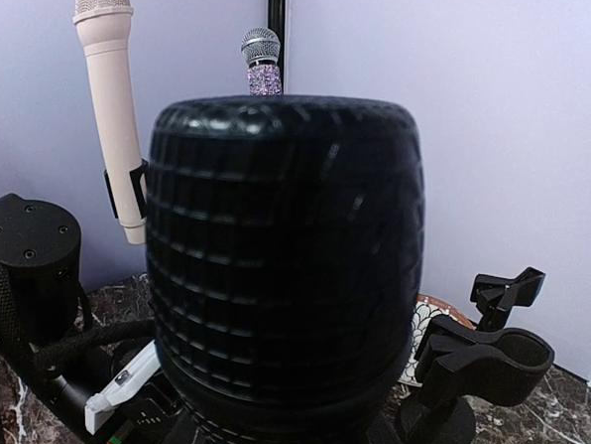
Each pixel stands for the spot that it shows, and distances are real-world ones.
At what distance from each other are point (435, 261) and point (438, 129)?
9.55 inches

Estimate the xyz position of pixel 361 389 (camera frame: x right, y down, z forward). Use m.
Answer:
(0.012, 0.029, 0.054)

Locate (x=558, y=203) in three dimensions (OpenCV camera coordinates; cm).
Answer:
(40.2, -3.0, 41.2)

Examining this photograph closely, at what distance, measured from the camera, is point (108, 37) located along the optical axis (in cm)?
20.2

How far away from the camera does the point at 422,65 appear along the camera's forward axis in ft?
1.70

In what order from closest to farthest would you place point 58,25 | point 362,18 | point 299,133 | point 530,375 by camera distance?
1. point 299,133
2. point 530,375
3. point 58,25
4. point 362,18

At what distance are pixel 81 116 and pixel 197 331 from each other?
623mm

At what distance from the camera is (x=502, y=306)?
24.8cm

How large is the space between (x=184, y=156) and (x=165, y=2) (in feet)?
2.25

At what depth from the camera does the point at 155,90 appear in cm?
59.2

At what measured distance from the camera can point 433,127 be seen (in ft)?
1.77

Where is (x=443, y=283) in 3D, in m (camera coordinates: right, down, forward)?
(0.283, 0.116, 0.600)

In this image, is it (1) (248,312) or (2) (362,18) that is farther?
(2) (362,18)

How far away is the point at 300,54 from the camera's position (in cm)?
70.3

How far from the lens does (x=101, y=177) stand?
573mm

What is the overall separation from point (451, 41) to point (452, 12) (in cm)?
5.0

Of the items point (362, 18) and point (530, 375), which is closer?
point (530, 375)

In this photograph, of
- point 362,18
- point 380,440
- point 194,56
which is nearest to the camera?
point 380,440

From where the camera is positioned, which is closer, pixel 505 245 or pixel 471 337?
pixel 471 337

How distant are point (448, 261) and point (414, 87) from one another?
0.32 meters

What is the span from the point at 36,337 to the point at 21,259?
0.161 feet

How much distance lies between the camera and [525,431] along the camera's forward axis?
32.8 cm

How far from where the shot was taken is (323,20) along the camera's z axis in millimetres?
630
